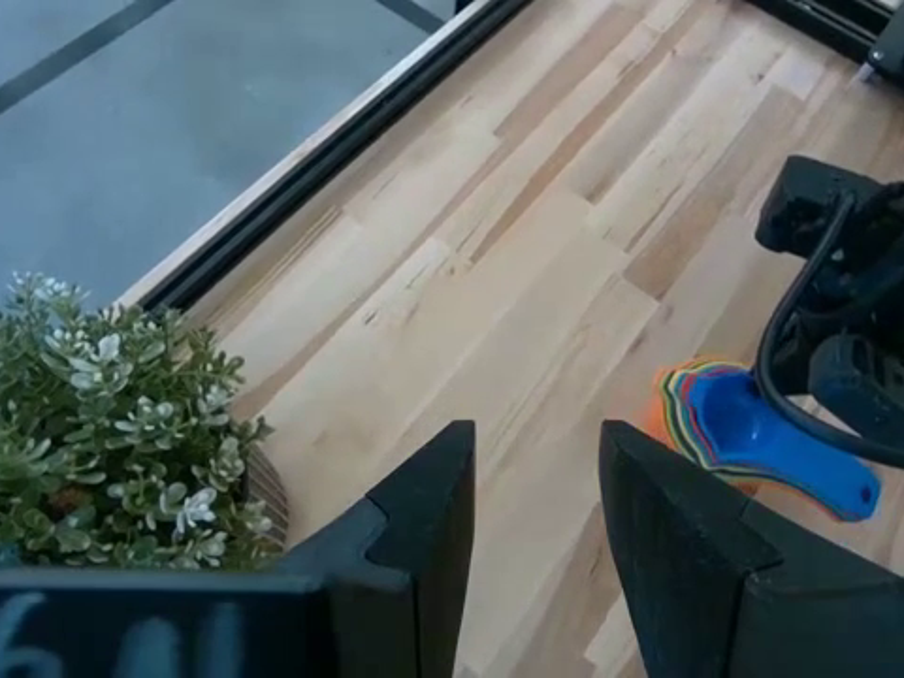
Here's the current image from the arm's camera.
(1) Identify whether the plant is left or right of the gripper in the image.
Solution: left
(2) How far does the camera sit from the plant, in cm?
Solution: 20.9
